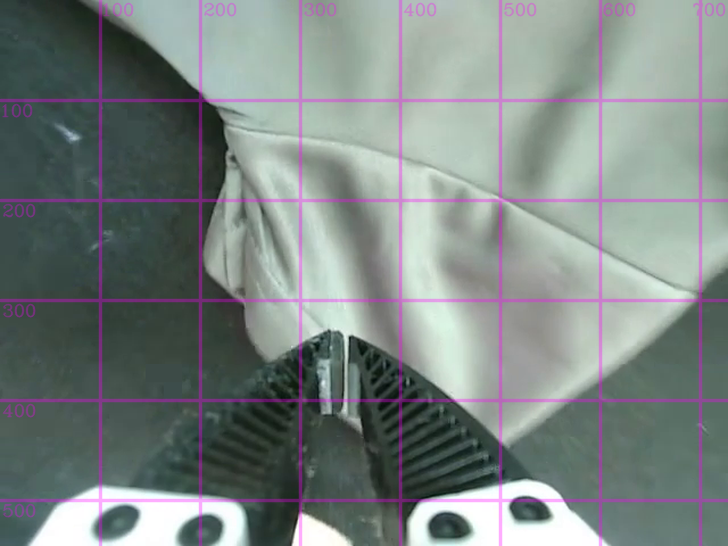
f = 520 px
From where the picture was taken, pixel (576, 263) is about 150 mm away.
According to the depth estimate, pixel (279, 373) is 111 mm from the camera.
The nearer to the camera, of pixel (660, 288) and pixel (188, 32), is pixel (188, 32).
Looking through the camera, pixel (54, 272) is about 169 mm away.
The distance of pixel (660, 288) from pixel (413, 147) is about 84 mm.
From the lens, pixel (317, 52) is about 131 mm away.
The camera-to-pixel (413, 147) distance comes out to 138 mm.
